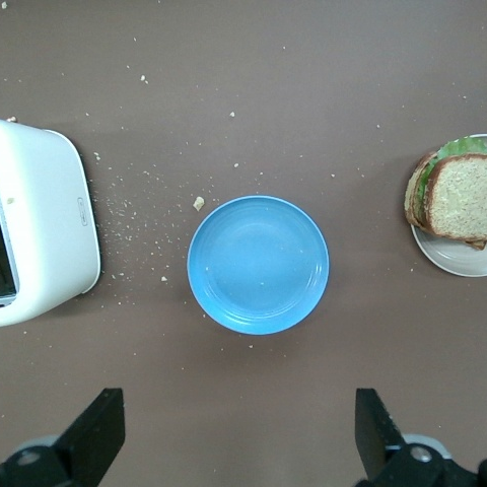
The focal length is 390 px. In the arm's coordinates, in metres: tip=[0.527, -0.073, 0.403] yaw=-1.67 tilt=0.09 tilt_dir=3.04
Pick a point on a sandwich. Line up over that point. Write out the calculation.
Sandwich: at (477, 198)
Where the gripper would land: (258, 242)
Gap right in the picture ~ 0.272 m
Gap up in the picture ~ 0.061 m
Picture right, in the arm's axes = (cos(yaw), sin(yaw)) = (cos(-1.67), sin(-1.67)) = (-0.099, -0.995)
Picture up, in the arm's axes = (-sin(yaw), cos(yaw)) = (0.995, -0.099)
Move = gap right * picture right + gap up * picture up = 0.272 * (-0.099, -0.995) + 0.061 * (0.995, -0.099) = (0.034, -0.277) m
Target = tip + move = (0.527, -0.073) + (0.034, -0.277) = (0.561, -0.350) m
Distance to move = sqrt(0.034**2 + (-0.277)**2) = 0.279 m
Lined up to begin with (within 0.02 m)? 0.279 >= 0.02, so no
